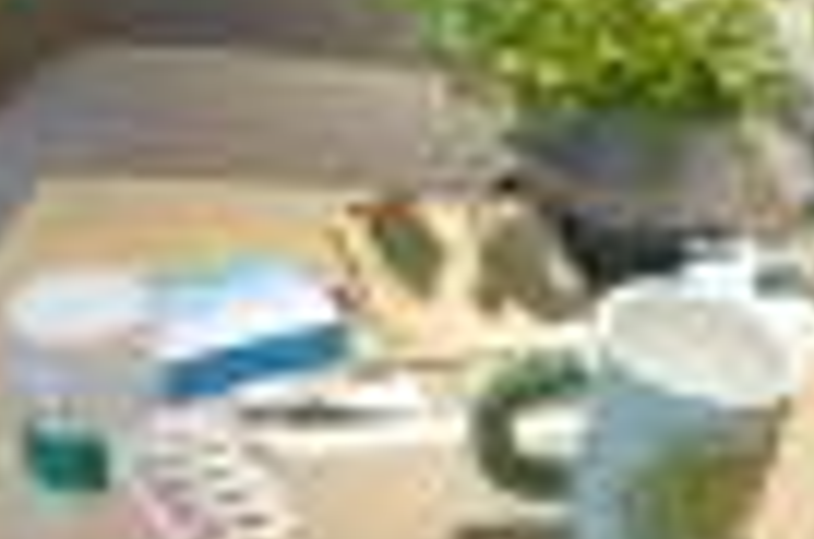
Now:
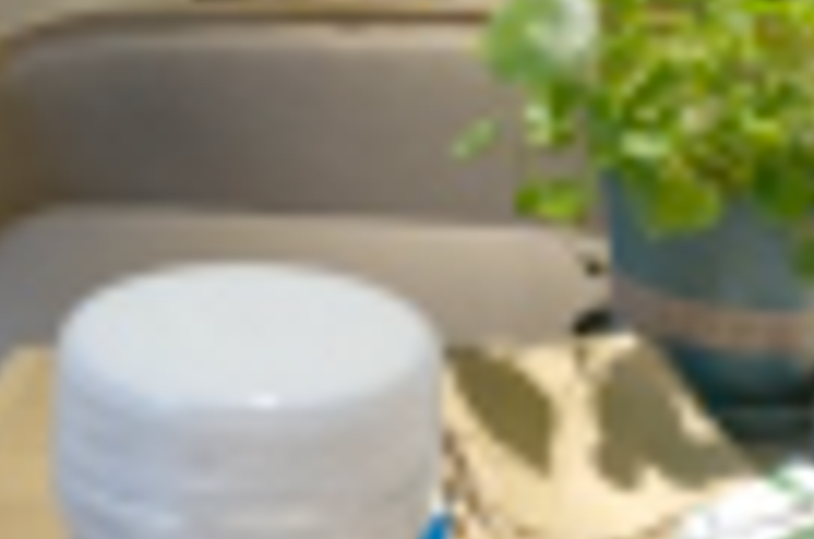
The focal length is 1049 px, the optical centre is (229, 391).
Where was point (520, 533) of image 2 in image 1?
[398, 340]
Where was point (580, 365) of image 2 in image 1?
[472, 221]
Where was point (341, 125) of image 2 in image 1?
out of view
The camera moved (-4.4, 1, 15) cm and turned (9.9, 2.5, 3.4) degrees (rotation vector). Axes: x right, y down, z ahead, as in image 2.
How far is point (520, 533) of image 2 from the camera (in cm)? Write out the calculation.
Same point in image 1: (398, 340)
Lens distortion: too large to triangulate
Depth by eye ~ 37.5 cm
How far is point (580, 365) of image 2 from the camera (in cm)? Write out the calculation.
Same point in image 1: (472, 221)
Lens distortion: too large to triangulate
Depth by eye ~ 44.7 cm
